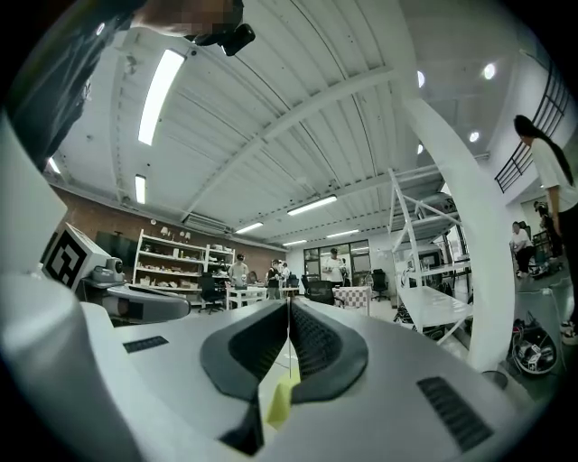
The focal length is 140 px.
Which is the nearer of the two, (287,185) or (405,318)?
(405,318)

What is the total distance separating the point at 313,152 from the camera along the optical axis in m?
1.981

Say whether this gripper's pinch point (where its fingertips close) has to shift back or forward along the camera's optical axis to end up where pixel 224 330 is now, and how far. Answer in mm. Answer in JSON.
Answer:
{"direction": "back", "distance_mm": 46}

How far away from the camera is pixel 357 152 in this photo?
191.6 centimetres

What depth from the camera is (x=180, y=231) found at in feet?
12.648

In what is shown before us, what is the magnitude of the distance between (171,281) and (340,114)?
542.9 centimetres

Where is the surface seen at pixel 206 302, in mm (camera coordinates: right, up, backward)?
(-2490, -2107, -3409)

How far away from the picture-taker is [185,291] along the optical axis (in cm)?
337.3

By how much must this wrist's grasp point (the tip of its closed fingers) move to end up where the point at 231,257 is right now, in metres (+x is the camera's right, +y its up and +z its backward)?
(-2.111, -0.882, -4.545)

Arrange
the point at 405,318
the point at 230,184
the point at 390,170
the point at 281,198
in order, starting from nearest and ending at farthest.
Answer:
the point at 390,170
the point at 405,318
the point at 230,184
the point at 281,198

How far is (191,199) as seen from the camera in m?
3.023

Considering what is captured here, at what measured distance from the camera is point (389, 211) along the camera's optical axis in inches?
147.81

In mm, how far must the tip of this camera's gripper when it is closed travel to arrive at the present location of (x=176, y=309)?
130

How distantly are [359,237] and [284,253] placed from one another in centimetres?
360.8

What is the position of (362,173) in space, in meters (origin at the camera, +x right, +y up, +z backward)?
(1.402, 1.131, -2.365)

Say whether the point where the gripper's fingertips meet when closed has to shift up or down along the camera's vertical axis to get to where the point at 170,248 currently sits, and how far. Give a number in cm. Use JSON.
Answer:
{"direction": "down", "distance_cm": 46.2}

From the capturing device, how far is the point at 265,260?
6.046 meters

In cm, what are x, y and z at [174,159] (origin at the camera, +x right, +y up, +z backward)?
(-202.7, 127.2, -180.3)

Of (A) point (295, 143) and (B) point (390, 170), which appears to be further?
(A) point (295, 143)

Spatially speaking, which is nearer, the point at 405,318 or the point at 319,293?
the point at 405,318

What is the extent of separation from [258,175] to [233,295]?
9.471 feet

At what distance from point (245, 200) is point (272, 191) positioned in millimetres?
801

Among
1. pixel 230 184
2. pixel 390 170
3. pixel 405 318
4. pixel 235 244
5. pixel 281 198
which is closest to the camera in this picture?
pixel 390 170

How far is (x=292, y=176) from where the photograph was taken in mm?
2473

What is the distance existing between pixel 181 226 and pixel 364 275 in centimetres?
684.4

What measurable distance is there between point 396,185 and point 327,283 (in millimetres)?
2073

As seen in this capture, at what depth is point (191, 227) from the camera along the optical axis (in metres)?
4.148
